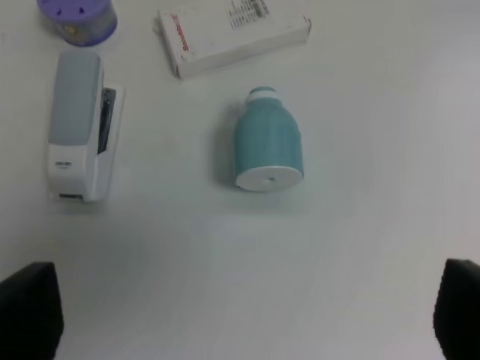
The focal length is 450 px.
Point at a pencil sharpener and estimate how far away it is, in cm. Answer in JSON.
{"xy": [267, 147], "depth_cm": 36.8}
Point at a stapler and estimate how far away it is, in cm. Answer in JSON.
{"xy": [76, 124], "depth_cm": 40.2}
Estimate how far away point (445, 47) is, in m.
0.50
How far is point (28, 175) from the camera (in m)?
0.46
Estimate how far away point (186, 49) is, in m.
0.47
